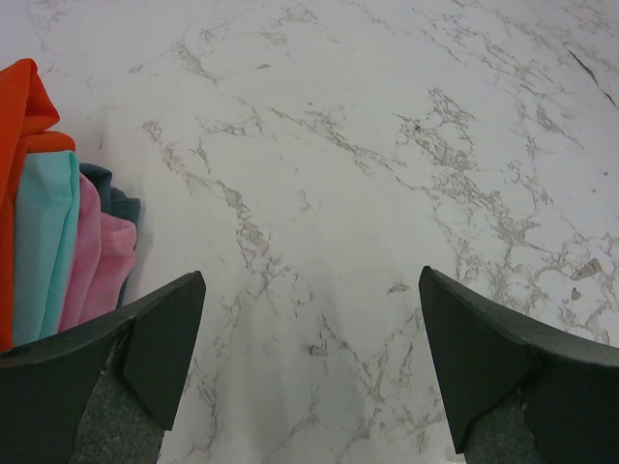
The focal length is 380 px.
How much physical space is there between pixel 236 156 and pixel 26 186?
138mm

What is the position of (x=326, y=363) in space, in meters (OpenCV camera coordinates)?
(0.006, 0.072, 0.208)

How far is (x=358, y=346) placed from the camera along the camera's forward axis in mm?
214

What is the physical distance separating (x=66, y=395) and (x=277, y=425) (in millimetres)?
145

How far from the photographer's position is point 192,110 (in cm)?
30.4

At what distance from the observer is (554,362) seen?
0.066 metres

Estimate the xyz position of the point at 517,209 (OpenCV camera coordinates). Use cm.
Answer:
(14.3, -1.7, 26.6)

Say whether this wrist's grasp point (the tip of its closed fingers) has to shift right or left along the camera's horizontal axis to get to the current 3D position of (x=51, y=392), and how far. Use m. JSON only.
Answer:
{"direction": "left", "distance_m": 0.043}

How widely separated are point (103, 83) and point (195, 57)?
3.19 inches

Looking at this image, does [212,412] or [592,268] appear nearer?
[212,412]

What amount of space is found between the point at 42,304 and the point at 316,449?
0.140 meters

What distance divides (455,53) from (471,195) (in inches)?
6.55

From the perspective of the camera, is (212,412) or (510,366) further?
(212,412)

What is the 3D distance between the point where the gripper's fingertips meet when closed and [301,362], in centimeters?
7.9

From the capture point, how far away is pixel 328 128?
29.9 cm

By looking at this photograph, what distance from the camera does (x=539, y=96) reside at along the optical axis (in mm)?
328

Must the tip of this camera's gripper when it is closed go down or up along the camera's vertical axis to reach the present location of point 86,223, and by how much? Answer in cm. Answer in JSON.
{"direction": "up", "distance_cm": 2.3}

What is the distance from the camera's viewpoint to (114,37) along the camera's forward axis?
34.8 cm

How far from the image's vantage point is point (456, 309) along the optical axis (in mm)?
112

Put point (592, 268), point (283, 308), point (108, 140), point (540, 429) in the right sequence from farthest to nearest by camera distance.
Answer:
point (108, 140) → point (592, 268) → point (283, 308) → point (540, 429)

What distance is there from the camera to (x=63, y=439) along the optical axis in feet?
0.224

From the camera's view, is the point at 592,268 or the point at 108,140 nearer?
the point at 592,268

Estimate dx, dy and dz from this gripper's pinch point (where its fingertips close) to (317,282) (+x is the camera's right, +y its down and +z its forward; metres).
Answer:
(0.003, 0.012, 0.083)

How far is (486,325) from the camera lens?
0.092 m

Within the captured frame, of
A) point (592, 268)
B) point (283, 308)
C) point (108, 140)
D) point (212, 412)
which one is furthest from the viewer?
point (108, 140)

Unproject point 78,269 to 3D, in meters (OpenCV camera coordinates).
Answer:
(-0.117, 0.018, 0.187)

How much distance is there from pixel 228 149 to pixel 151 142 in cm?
5.9
